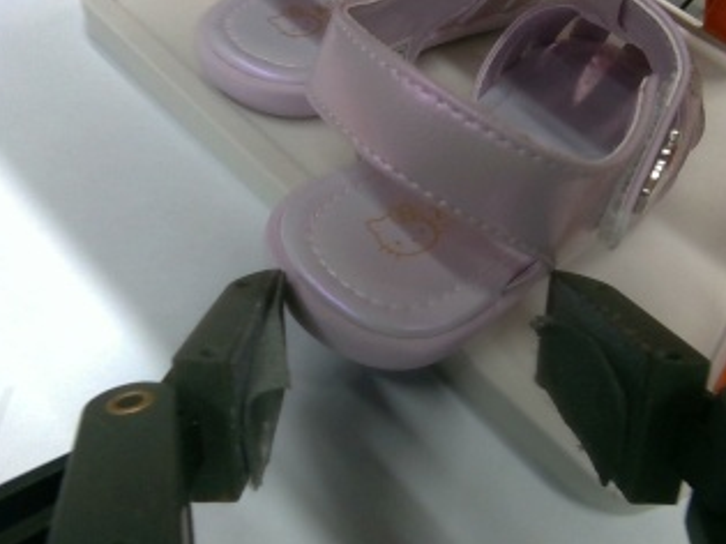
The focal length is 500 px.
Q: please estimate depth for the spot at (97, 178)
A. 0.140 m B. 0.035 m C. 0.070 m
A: A.
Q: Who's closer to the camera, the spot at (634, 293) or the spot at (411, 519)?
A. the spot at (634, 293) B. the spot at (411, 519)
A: B.
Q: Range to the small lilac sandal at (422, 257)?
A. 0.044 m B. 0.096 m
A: B.
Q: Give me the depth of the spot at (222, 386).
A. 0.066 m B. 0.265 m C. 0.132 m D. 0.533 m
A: A.
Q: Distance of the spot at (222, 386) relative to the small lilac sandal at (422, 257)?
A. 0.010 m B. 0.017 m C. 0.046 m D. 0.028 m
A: C.
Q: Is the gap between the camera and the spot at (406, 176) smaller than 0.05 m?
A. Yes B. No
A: B.
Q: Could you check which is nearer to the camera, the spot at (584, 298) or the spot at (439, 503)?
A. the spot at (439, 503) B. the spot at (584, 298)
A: B.
